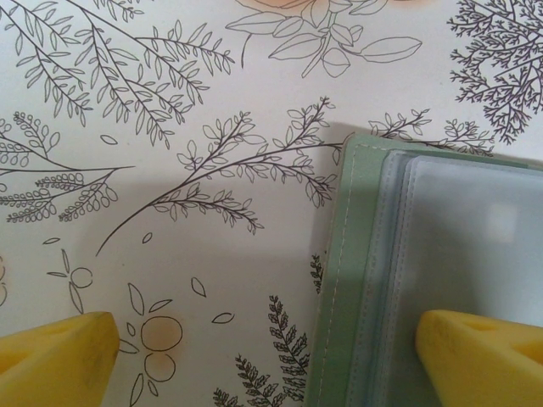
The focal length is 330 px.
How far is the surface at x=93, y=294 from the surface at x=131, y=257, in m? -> I get 0.016 meters.
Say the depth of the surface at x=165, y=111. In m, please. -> 0.106 meters from the camera.
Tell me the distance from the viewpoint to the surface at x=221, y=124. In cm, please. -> About 10.6 centimeters.
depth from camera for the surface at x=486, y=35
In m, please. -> It's 0.109 meters away.
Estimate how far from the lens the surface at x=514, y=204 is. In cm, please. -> It's 9.2 centimeters away.
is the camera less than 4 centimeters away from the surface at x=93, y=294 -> No.
